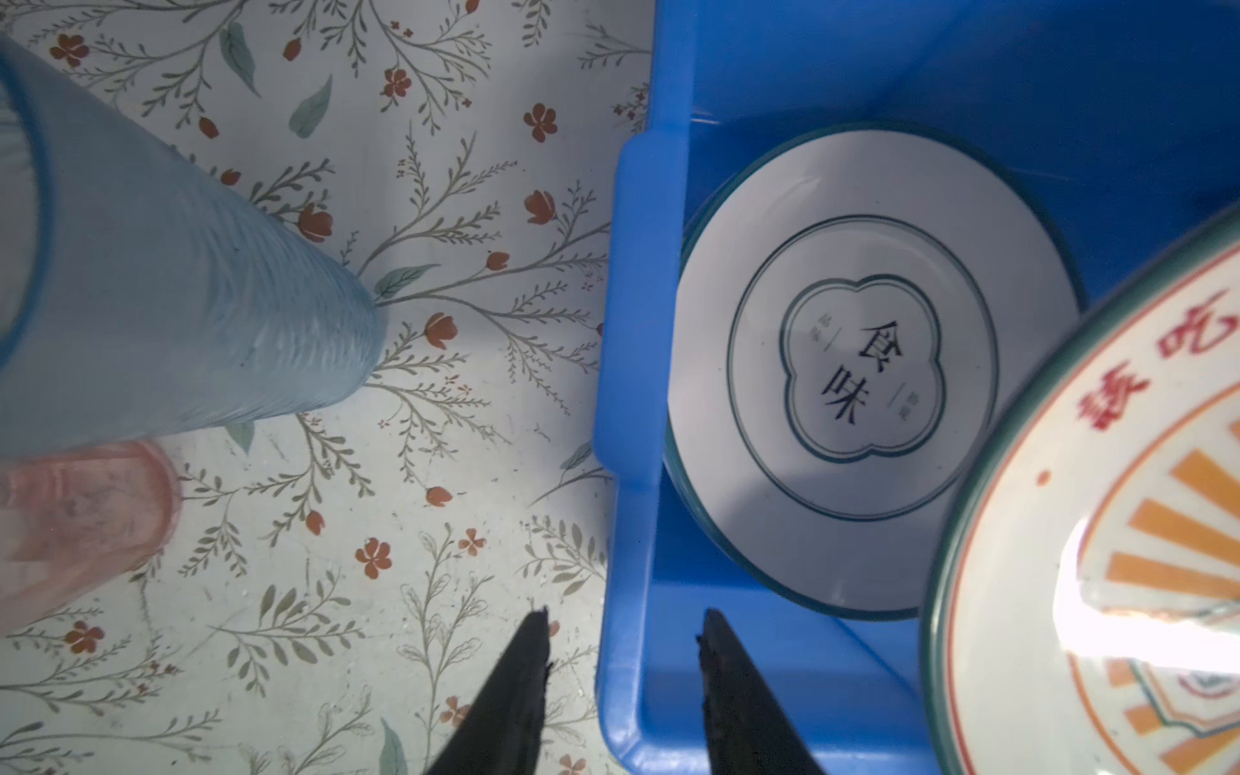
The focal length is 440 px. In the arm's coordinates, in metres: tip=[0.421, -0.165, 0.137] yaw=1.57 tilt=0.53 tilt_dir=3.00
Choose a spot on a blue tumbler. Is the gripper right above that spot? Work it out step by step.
Blue tumbler: pixel (168, 302)
Where the gripper would land: (609, 592)
Error right in the image ≈ -0.098 m
Error up in the image ≈ 0.069 m
Image right, in the arm's axes = (cos(yaw), sin(yaw)) = (cos(1.57), sin(1.57)) = (0.001, 1.000)
Image up, in the arm's axes = (-sin(yaw), cos(yaw)) = (-1.000, 0.001)
Move = error right · image right + error up · image up = -0.098 · (0.001, 1.000) + 0.069 · (-1.000, 0.001) = (-0.069, -0.098) m
New position = tip + move = (0.421, -0.165) + (-0.069, -0.098) = (0.352, -0.263) m
Distance to move = √((-0.069)² + (-0.098)²) = 0.120 m
Lined up (within 0.02 m)? 0.120 ≥ 0.02, so no
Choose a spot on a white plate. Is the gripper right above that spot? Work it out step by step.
White plate: pixel (866, 362)
Where the gripper would land: (609, 592)
Error right in the image ≈ 0.124 m
Error up in the image ≈ 0.068 m
Image right, in the arm's axes = (cos(yaw), sin(yaw)) = (cos(1.57), sin(1.57)) = (0.001, 1.000)
Image up, in the arm's axes = (-sin(yaw), cos(yaw)) = (-1.000, 0.001)
Move = error right · image right + error up · image up = 0.124 · (0.001, 1.000) + 0.068 · (-1.000, 0.001) = (-0.068, 0.124) m
New position = tip + move = (0.421, -0.165) + (-0.068, 0.124) = (0.353, -0.041) m
Distance to move = √((-0.068)² + 0.124²) = 0.141 m
Lined up (within 0.02 m)? 0.141 ≥ 0.02, so no
